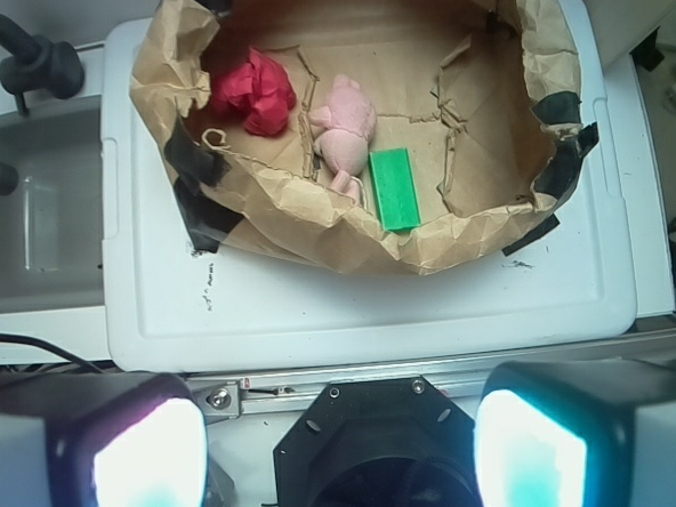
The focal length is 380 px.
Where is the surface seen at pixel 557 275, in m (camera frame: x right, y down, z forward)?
(0.173, 0.017, 0.294)

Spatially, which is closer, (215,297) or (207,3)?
(207,3)

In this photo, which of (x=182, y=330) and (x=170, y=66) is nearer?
(x=170, y=66)

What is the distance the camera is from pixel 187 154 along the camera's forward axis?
0.183 meters

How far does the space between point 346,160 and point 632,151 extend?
24.8 centimetres

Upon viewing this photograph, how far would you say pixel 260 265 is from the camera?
0.957 feet

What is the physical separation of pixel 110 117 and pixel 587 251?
412mm

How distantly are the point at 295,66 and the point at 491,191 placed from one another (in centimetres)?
18.4

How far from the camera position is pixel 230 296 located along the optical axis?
0.948 feet

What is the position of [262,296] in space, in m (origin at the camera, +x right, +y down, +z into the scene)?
(-0.058, 0.033, 0.289)

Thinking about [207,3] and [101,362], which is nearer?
[207,3]

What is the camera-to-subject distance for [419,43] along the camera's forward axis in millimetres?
302

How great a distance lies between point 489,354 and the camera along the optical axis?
0.940ft

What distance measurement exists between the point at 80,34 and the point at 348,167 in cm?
28.9

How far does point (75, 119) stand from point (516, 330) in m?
0.436

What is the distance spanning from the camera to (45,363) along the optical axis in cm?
30.1

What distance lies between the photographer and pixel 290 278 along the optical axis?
0.953 feet

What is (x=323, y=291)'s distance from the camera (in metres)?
0.289

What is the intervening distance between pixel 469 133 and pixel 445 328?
0.152m

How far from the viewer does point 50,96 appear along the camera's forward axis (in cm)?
32.9

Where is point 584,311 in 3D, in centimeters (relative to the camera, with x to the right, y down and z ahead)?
(19.4, 4.5, 29.1)
